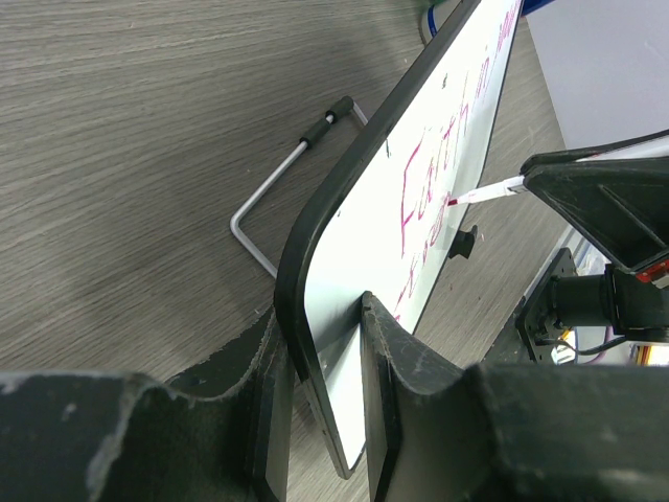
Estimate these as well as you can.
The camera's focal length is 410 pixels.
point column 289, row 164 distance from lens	0.271 m
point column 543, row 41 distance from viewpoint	0.636 m
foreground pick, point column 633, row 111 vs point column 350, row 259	point column 350, row 259
